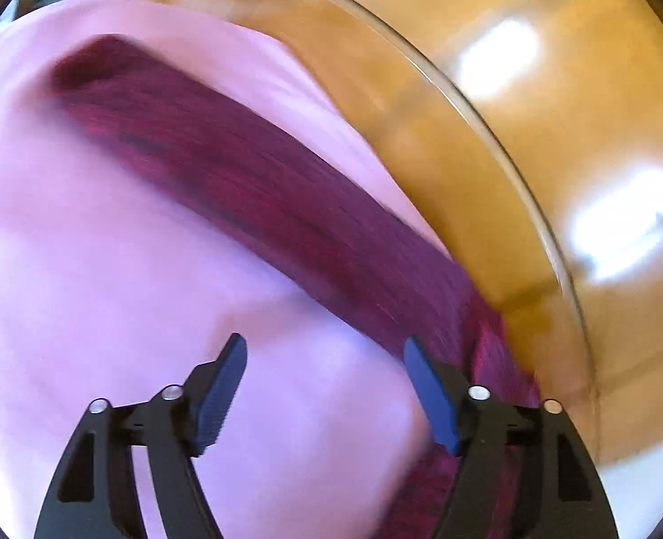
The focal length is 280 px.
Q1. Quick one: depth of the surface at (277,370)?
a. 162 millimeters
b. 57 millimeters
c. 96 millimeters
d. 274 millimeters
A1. a

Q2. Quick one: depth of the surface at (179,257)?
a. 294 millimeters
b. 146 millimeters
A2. b

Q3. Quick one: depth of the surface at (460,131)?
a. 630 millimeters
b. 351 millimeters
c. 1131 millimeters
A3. b

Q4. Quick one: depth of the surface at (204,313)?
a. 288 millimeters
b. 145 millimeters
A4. b

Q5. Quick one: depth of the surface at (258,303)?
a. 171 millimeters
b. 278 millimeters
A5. a

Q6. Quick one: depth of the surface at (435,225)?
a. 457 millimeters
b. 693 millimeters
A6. a

